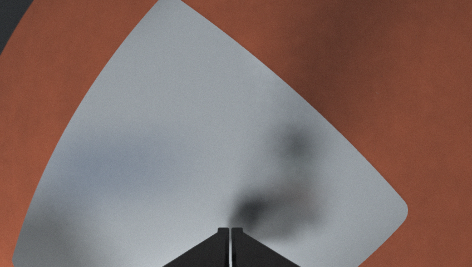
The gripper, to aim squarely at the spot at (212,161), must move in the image up.
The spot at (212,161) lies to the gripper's left.
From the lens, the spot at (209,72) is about 16.6 centimeters away.
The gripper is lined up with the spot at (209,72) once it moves 1.4 centimeters to the left and 11.1 centimeters up.
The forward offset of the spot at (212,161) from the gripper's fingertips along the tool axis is 1.7 centimeters.
